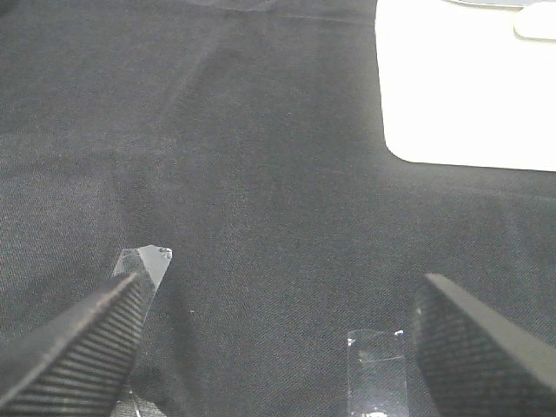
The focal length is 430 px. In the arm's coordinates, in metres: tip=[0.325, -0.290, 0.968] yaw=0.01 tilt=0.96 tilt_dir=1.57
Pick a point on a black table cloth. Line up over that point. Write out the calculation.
Black table cloth: at (261, 155)
Going straight down, the gripper lands: below the picture
Gap right in the picture ≈ -0.008 m
Gap up in the picture ≈ 0.276 m
Picture right, in the arm's axes = (cos(yaw), sin(yaw)) = (cos(0.01), sin(0.01)) = (1.000, 0.010)
Picture up, in the arm's axes = (-sin(yaw), cos(yaw)) = (-0.010, 1.000)
Move = gap right · picture right + gap up · picture up = -0.008 · (1.000, 0.010) + 0.276 · (-0.010, 1.000) = (-0.011, 0.276) m
Goal = tip + move = (0.325, -0.290) + (-0.011, 0.276) = (0.314, -0.014) m
Distance to move = √((-0.011)² + 0.276²) = 0.276 m
Lined up before moving (within 0.02 m)? 0.276 ≥ 0.02, so no
